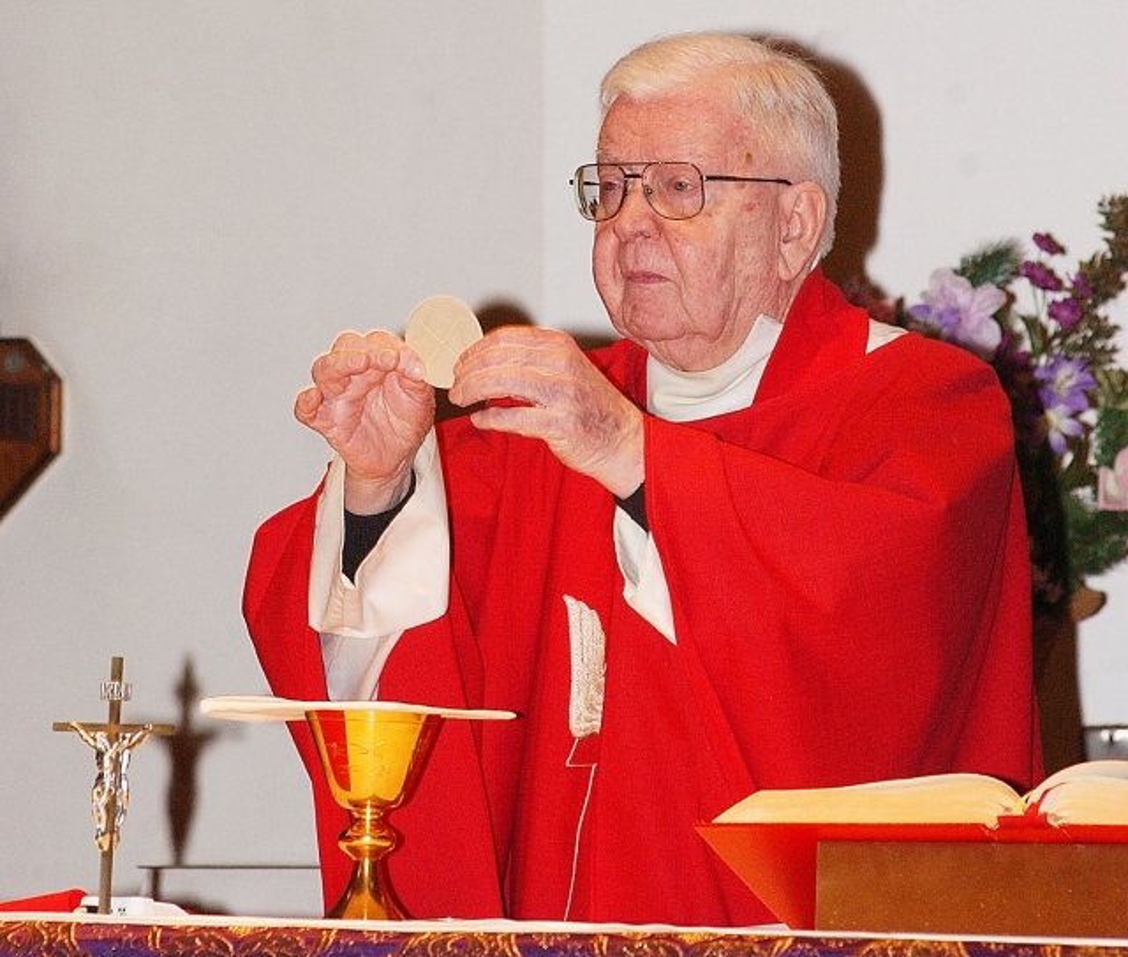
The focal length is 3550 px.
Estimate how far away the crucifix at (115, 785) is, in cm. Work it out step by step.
Endpoints: (122, 657), (101, 913)
Real size ≈ 32.9 cm
Size in the image = √((122 − 101)² + (913 − 657)²) = 257 px
Depth = focal length × real size ÷ size in the image = 3550 × 32.9 ÷ 257 = 454.5 cm
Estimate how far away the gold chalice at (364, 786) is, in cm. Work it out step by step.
Endpoints: (202, 714), (516, 714)
Real size ≈ 39.2 cm
Size in the image = 516 − 202 = 314 px
Depth = focal length × real size ÷ size in the image = 3550 × 39.2 ÷ 314 = 443.2 cm
